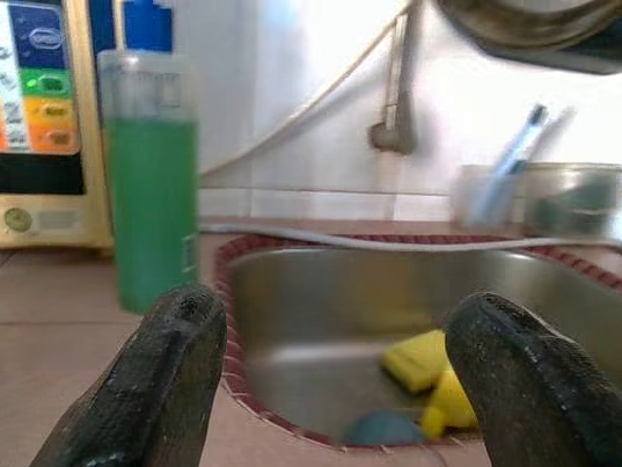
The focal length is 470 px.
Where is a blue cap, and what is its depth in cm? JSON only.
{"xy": [147, 28], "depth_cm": 28.1}
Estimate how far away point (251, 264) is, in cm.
49.7
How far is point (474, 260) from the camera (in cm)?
57.4
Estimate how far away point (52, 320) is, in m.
0.320
